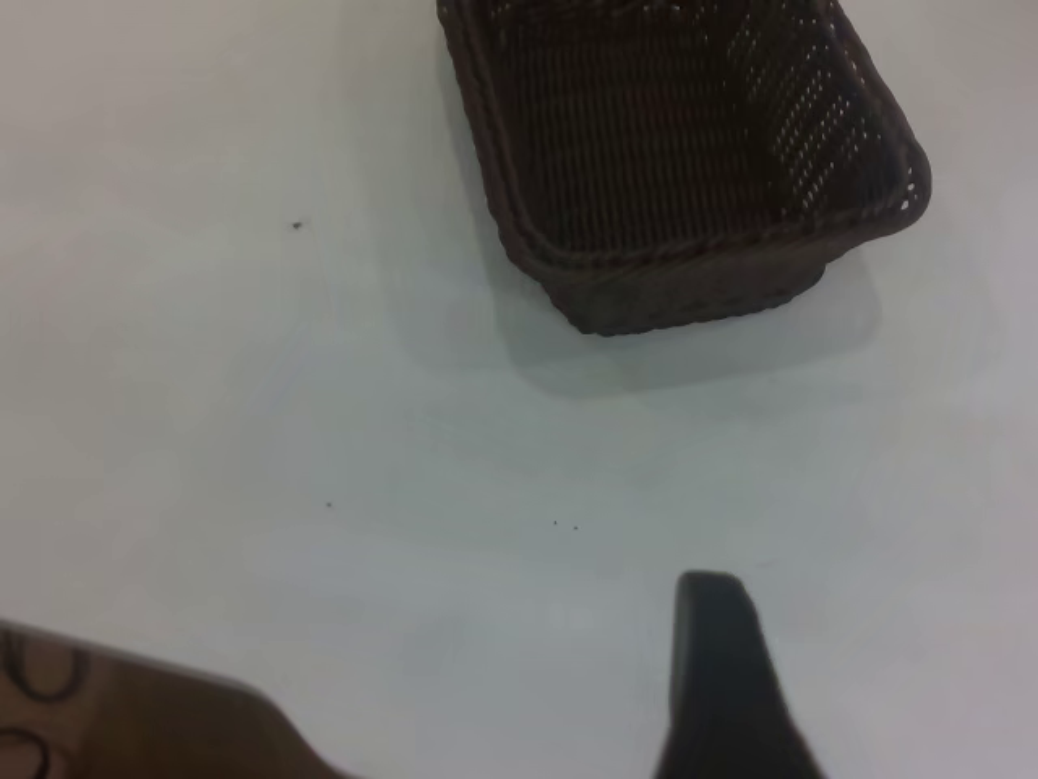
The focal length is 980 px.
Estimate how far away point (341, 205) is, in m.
0.577
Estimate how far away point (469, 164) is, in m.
0.596
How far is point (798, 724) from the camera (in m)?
0.428
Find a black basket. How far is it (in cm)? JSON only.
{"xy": [683, 161], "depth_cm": 56.7}
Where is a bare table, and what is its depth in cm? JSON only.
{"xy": [242, 406], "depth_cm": 50.8}
